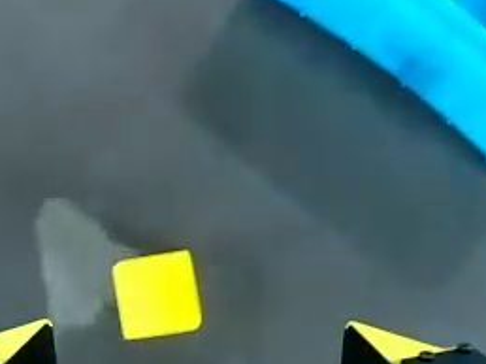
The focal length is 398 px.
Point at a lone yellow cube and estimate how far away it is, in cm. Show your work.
Location: (155, 295)
Edge pixels: (150, 256), (164, 336)
Size in pixels = √((164 - 150)² + (336 - 256)²) = 81 px
True size ≈ 3.2 cm
Depth = focal length · true size / size in pixels = 398 · 3.2 / 81 = 15.7 cm
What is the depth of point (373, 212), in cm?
18.5
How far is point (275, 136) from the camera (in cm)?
19.5
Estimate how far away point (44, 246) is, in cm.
18.4
